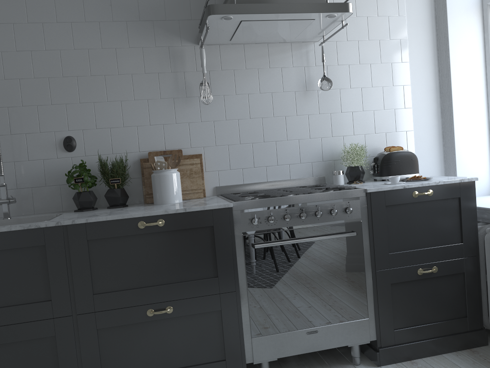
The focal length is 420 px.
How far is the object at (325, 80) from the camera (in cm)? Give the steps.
Endpoints: (322, 44), (322, 90)
Actual size: about 30.9 cm
Size in the image = 90 - 44 = 46 px
Depth = focal length * actual size / size in the image = 420 * 30.9 / 46 = 282.1 cm
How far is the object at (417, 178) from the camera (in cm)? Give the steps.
Endpoints: (406, 179), (426, 177)
Actual size: about 12.6 cm
Size in the image = sqrt((426 - 406)^2 + (179 - 177)^2) = 20 px
Depth = focal length * actual size / size in the image = 420 * 12.6 / 20 = 264.6 cm
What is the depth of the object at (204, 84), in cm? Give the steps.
Endpoints: (200, 48), (209, 103)
Actual size: about 35.9 cm
Size in the image = sqrt((209 - 200)^2 + (103 - 48)^2) = 56 px
Depth = focal length * actual size / size in the image = 420 * 35.9 / 56 = 269.2 cm
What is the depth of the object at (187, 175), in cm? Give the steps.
Endpoints: (141, 176), (204, 176)
Actual size: about 40.9 cm
Size in the image = 204 - 141 = 63 px
Depth = focal length * actual size / size in the image = 420 * 40.9 / 63 = 272.7 cm
